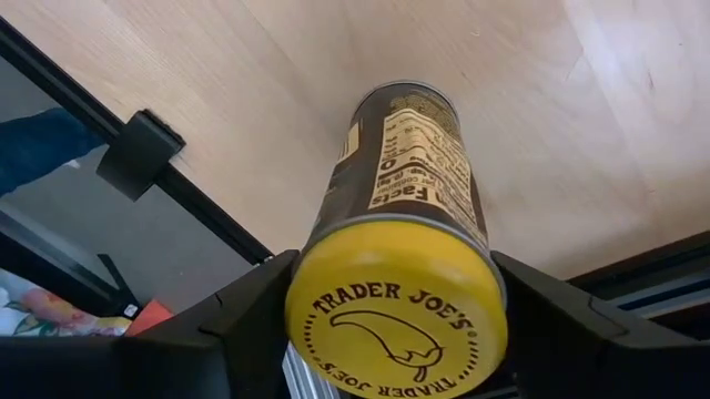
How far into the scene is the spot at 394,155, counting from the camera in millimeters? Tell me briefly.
It's 97mm away.
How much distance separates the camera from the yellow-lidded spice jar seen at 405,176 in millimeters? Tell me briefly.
It's 87mm away.
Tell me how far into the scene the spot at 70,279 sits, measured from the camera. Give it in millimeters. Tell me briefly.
Maybe 1545mm.
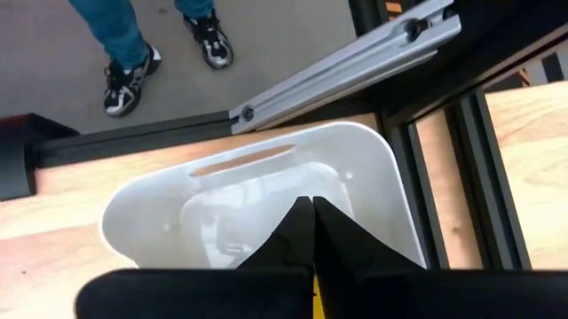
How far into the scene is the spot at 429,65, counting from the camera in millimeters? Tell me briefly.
It's 139mm away.
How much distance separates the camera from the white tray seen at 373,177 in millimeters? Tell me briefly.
It's 157mm away.
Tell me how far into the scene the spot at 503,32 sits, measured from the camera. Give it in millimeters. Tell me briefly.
Maybe 99mm.
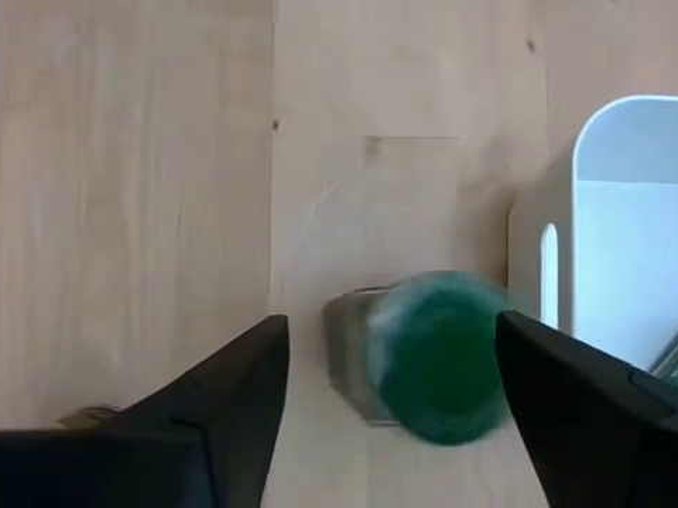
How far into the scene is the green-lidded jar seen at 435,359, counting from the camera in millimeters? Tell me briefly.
It's 114mm away.
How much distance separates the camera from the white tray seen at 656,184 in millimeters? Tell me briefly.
It's 222mm away.
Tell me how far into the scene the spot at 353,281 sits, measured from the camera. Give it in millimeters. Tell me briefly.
Maybe 225mm.
